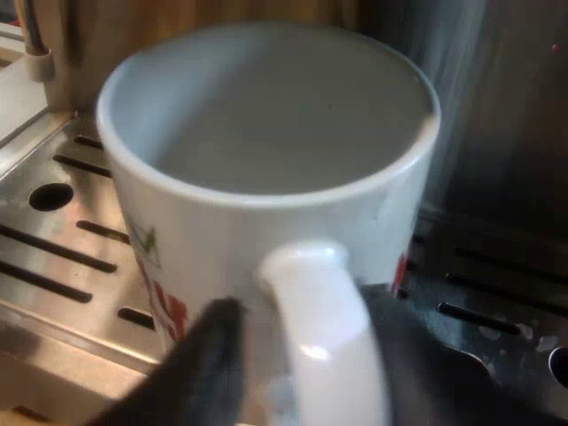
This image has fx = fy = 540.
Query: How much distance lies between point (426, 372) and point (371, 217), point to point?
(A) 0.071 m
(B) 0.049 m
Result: B
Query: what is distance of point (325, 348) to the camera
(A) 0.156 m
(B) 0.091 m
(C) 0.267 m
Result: B
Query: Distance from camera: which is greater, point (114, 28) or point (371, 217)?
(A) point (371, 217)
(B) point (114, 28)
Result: B
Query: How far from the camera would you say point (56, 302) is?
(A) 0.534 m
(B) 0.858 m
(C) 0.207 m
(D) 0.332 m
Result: C
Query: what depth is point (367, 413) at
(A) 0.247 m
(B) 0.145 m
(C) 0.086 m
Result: C
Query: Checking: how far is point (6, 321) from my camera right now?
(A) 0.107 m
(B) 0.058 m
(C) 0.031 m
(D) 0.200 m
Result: D
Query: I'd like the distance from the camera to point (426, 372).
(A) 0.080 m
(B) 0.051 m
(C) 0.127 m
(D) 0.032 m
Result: A
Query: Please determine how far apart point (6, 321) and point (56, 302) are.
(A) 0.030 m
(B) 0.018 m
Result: B
